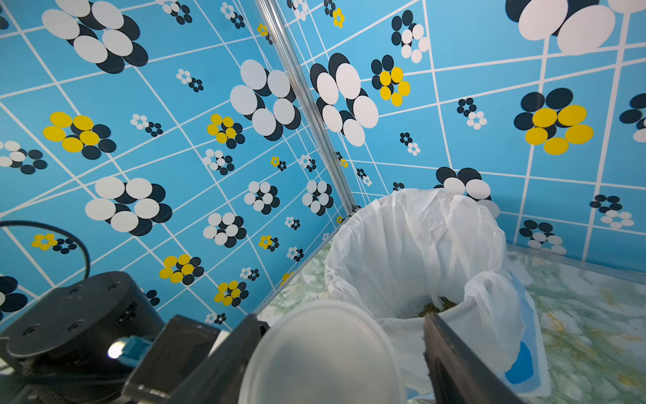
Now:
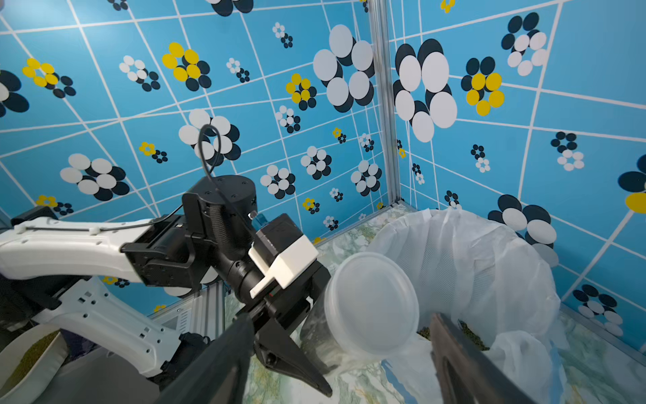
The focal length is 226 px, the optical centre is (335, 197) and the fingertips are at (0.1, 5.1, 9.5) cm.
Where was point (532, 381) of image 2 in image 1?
[505, 315]
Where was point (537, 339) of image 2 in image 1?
[496, 273]
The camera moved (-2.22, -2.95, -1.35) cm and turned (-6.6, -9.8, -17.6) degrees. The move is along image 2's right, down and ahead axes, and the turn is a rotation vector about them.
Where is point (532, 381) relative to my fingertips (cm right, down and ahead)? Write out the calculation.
In image 1: (505, 315)
Lens distortion: small, but non-square pixels can throw off triangulation
Depth ≈ 21.2 cm
Right of the camera ≈ 18.5 cm
Down from the camera ≈ 16.2 cm
From the fingertips = (right, down, depth) - fingertips = (18.5, 16.2, 21.2) - (0.1, 5.1, 9.5) = (18.4, 11.1, 11.7) cm
If I closed now, would that point be between the fingertips? no
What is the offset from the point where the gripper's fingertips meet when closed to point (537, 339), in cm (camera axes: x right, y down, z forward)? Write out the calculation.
In image 1: (496, 273)
Lens distortion: small, but non-square pixels can throw off triangulation
Depth ≈ 22.5 cm
Right of the camera ≈ 20.1 cm
Down from the camera ≈ 13.3 cm
From the fingertips = (right, down, depth) - fingertips = (20.1, 13.3, 22.5) - (0.1, 5.1, 9.5) = (20.0, 8.2, 13.0) cm
If I closed now, would that point be between the fingertips? no
